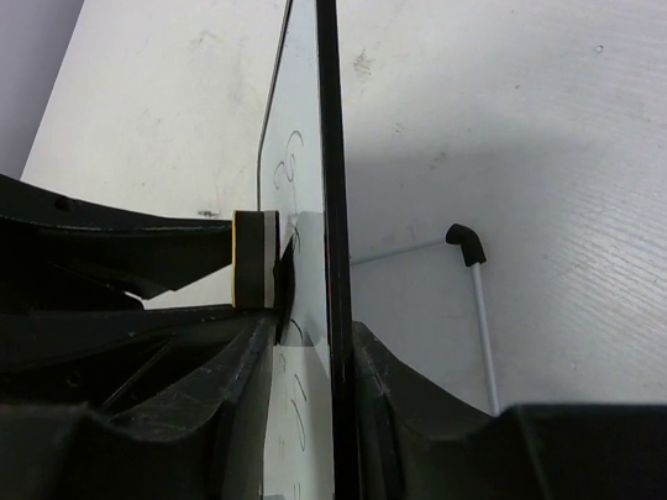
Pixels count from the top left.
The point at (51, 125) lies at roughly 60.9 cm from the camera.
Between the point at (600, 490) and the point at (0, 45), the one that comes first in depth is the point at (600, 490).
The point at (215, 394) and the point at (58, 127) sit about 63.2 cm from each other.
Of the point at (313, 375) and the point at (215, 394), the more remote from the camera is the point at (313, 375).
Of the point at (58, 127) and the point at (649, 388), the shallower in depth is the point at (649, 388).
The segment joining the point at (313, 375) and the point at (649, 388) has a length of 15.6 cm.
